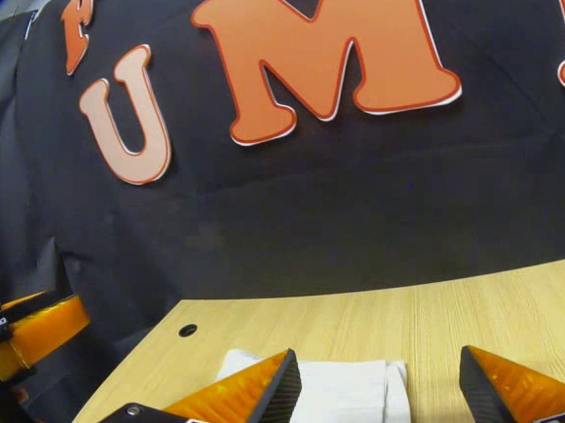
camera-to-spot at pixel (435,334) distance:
42.7 centimeters
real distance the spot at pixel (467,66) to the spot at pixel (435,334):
48.2 centimeters
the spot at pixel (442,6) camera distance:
30.5 centimeters
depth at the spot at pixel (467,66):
34.0 centimeters
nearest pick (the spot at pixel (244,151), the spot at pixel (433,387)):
The spot at pixel (433,387)
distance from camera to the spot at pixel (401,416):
25.6 centimeters
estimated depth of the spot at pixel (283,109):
47.1 centimeters
